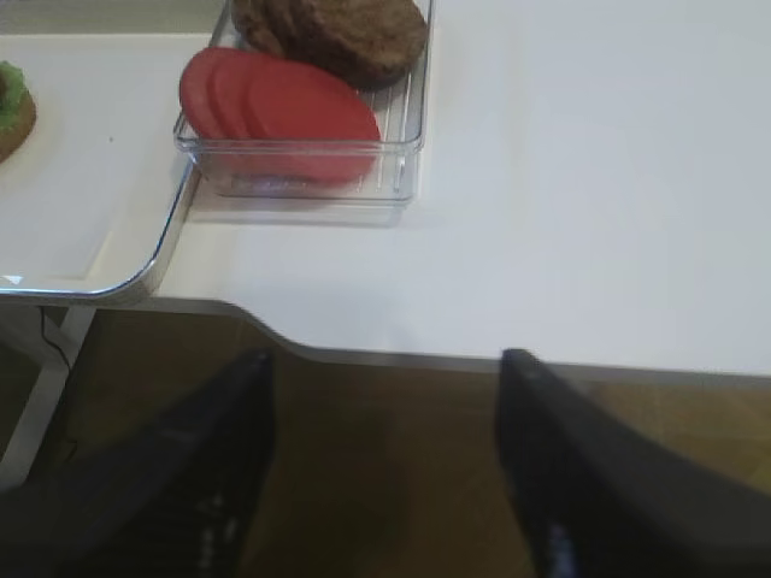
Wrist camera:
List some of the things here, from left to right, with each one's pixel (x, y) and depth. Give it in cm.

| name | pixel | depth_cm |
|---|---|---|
| bread with green lettuce | [17, 106] | 37.8 |
| white metal tray | [93, 205] | 35.4 |
| red tomato slice | [195, 77] | 33.0 |
| red tomato slice | [231, 76] | 33.3 |
| brown meat patty | [249, 19] | 36.7 |
| brown meat patty | [283, 29] | 36.4 |
| red tomato slice | [288, 100] | 33.3 |
| brown meat patty | [368, 43] | 36.5 |
| clear plastic container | [400, 110] | 38.4 |

